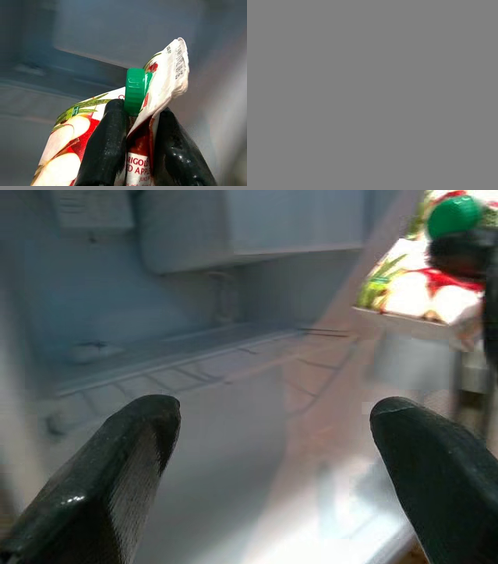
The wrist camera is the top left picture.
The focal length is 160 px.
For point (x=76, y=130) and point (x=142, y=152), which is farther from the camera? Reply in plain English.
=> Point (x=76, y=130) lies farther out.
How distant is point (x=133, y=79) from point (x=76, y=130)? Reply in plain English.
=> It's about 0.048 meters.
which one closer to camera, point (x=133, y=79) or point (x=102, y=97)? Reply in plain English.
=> Point (x=133, y=79), it seems.
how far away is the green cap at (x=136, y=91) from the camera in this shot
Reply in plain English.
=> The depth is 0.078 meters.
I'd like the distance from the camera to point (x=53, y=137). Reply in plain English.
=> About 0.105 meters.
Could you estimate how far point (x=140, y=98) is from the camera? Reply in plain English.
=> It's roughly 0.078 meters from the lens.
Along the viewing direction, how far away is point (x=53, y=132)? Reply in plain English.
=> I'd estimate 0.111 meters.
